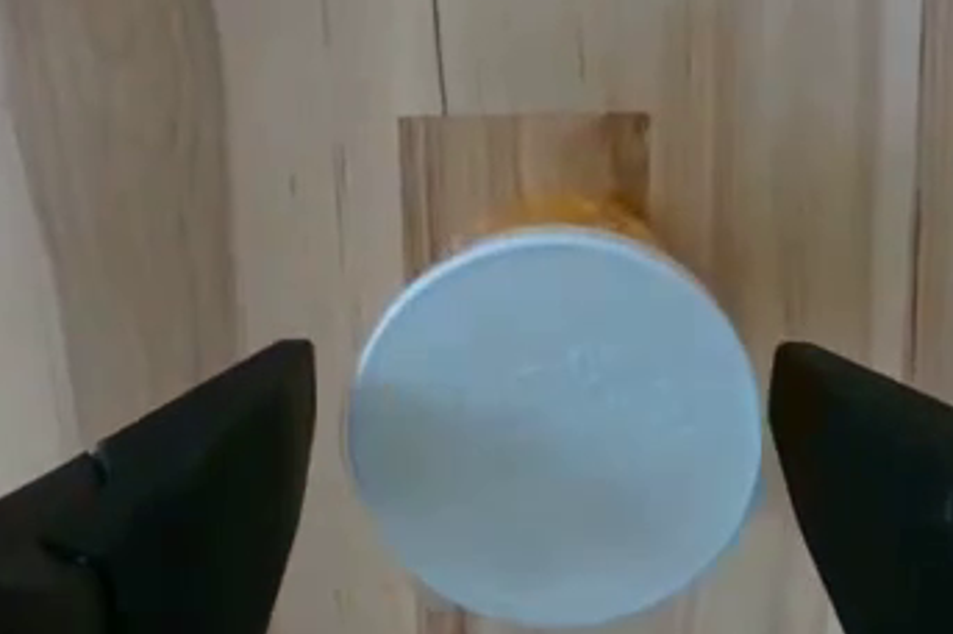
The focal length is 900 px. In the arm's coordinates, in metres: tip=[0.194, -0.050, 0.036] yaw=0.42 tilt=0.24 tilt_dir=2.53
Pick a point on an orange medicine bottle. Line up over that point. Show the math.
Orange medicine bottle: pixel (554, 429)
Where the gripper would land: (561, 385)
Offset right in the image: about 0.000 m
Offset up in the image: about -0.002 m
Image right, in the arm's axes = (cos(yaw), sin(yaw)) = (cos(0.42), sin(0.42)) = (0.913, 0.408)
Image up, in the arm's axes = (-sin(yaw), cos(yaw)) = (-0.408, 0.913)
Move = offset right * image right + offset up * image up = 0.000 * (0.913, 0.408) + (-0.002) * (-0.408, 0.913) = (0.001, -0.002) m
Target = tip + move = (0.194, -0.050) + (0.001, -0.002) = (0.195, -0.052) m
Distance to move = sqrt(0.001^2 + (-0.002)^2) = 0.002 m
Lined up to begin with (within 0.02 m)? 0.002 < 0.02, so yes
